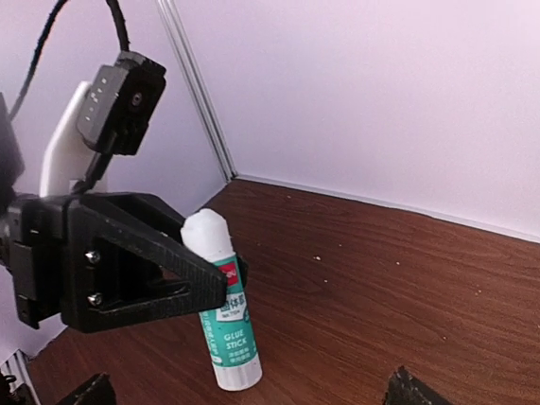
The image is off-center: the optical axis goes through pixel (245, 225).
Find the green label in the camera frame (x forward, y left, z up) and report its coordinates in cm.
(14.2, 0.8, -4.6)
